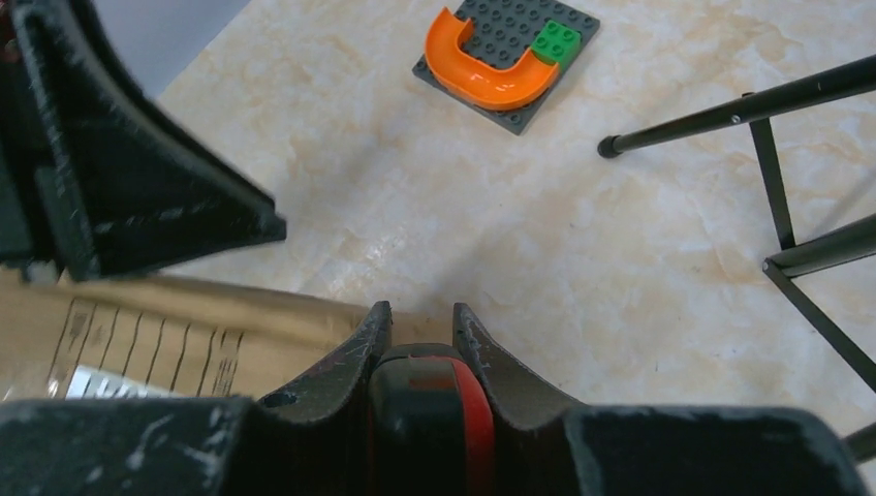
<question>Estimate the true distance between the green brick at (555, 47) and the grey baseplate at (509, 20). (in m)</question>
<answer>approximately 0.062 metres</answer>
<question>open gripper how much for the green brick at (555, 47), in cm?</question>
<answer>approximately 3.5 centimetres</answer>
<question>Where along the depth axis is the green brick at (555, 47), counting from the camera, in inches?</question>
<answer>approximately 15.1 inches</answer>
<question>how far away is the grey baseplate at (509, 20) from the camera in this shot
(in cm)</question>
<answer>approximately 41.6 centimetres</answer>
